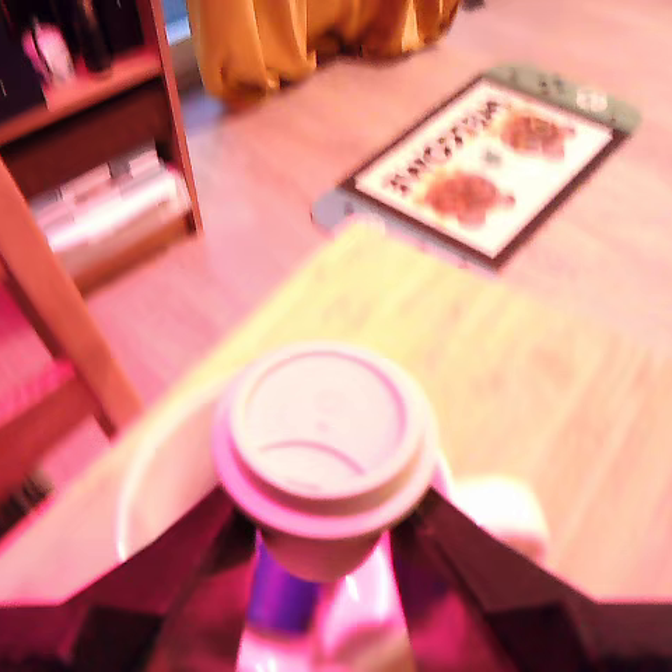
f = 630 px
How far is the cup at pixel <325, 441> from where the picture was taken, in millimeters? approximately 96 mm
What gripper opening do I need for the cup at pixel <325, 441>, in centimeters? approximately 3.4 cm
